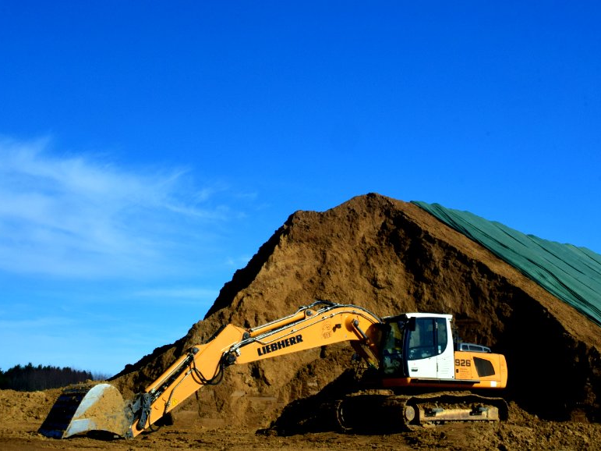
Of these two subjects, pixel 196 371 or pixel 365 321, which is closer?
pixel 196 371

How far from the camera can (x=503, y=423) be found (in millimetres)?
16013

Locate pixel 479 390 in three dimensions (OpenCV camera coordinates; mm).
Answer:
(4192, 3873, 16515)

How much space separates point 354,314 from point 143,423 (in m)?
5.31

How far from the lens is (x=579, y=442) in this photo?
14.7 metres

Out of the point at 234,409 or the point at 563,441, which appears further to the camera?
the point at 234,409

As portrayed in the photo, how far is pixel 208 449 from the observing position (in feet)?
41.2

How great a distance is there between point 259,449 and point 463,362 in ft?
17.4

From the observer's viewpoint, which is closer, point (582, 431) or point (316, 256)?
point (582, 431)

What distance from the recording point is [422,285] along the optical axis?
22.2m

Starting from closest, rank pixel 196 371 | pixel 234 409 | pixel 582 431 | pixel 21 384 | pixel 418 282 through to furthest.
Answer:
pixel 196 371 → pixel 582 431 → pixel 234 409 → pixel 418 282 → pixel 21 384

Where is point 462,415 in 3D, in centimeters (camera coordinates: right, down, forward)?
(358, 419, 1553)

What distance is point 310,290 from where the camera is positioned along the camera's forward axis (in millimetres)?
21764

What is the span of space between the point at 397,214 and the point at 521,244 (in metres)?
6.09

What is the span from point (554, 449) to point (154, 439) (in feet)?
26.3

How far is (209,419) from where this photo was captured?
1820cm

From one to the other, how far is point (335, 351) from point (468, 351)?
5271 millimetres

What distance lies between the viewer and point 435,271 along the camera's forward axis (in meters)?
22.3

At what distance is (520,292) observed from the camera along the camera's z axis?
20.8 metres

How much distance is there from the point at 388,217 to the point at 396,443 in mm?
11492

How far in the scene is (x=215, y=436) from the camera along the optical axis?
50.9 ft

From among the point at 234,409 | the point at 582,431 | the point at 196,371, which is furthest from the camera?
the point at 234,409

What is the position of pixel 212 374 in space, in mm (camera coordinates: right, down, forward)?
(-1610, 2731, 12881)
